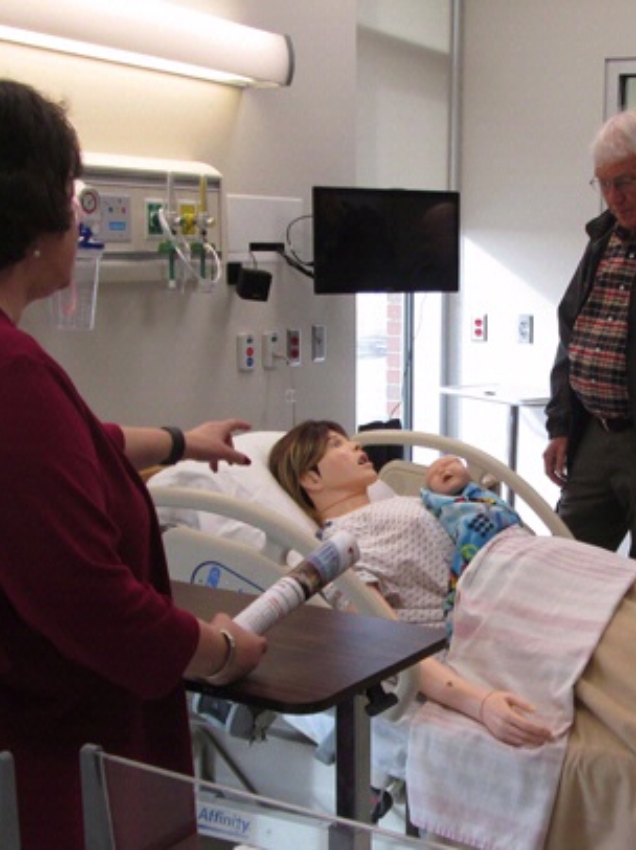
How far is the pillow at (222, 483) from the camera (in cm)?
251.8
